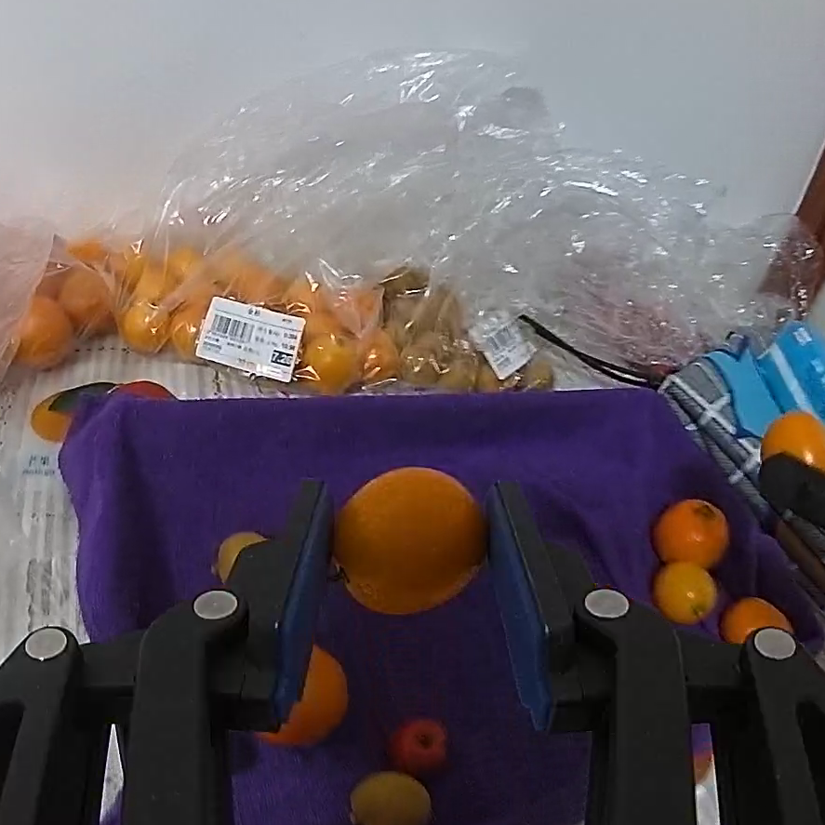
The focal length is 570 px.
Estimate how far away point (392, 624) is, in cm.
22.1
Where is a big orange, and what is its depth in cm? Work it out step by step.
Position in the image: (409, 534)
Opposite edges: (343, 573), (478, 505)
Size in the image = √((478 - 343)² + (573 - 505)²) = 151 px
Real size ≈ 3.1 cm
Depth = focal length · real size / size in the image = 570 · 3.1 / 151 = 11.7 cm
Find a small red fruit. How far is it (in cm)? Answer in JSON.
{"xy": [419, 744], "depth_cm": 16.6}
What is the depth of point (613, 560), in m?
0.273
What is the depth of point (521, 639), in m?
0.079
